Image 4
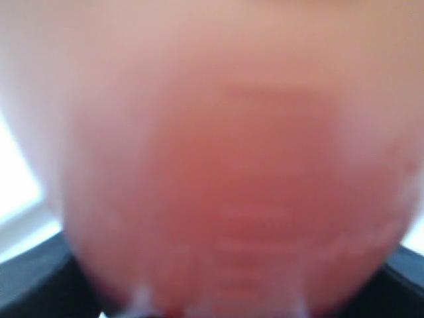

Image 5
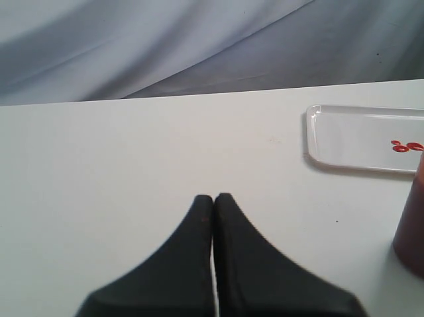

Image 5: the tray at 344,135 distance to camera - 51.3 centimeters
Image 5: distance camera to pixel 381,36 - 119.6 centimeters
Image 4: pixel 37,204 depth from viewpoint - 16.8 centimeters
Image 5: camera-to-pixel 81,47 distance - 105.5 centimeters
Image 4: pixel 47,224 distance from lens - 16.2 centimeters
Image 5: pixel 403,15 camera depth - 116.4 centimeters
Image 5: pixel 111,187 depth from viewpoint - 43.3 centimeters
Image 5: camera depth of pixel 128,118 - 60.3 centimeters
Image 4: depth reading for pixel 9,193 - 17.4 centimeters
